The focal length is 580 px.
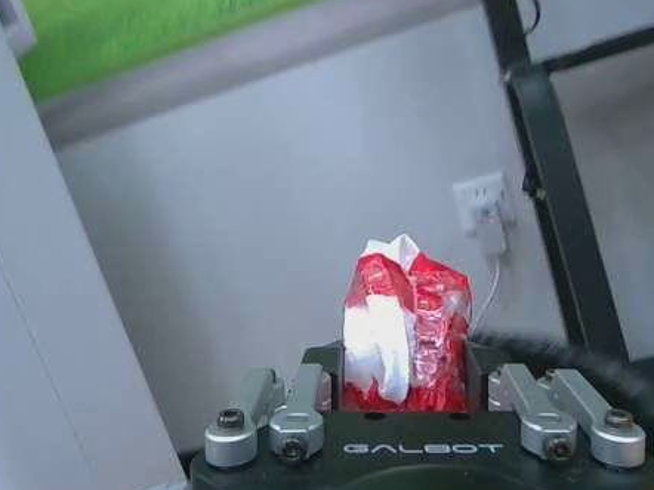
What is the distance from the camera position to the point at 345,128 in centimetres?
93.7

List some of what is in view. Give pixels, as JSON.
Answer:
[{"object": "scrap", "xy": [404, 335]}]

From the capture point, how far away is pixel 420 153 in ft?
3.022

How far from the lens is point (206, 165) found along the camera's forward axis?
3.305 feet

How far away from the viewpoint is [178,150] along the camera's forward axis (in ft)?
3.316

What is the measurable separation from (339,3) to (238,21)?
16.6 cm

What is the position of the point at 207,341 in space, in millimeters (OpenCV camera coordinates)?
(-219, 179, 1105)

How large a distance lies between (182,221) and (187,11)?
353 mm

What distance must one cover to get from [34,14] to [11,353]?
636 mm

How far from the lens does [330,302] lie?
1028mm

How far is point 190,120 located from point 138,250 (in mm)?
263

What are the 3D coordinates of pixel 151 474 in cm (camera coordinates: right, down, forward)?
(-23.5, 31.0, 81.0)

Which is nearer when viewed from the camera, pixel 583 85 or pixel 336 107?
pixel 583 85

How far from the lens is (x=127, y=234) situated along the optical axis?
1077 mm

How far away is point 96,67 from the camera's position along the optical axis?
39.37 inches

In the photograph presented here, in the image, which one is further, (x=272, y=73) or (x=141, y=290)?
(x=141, y=290)

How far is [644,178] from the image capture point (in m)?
0.853

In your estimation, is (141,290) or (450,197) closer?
(450,197)
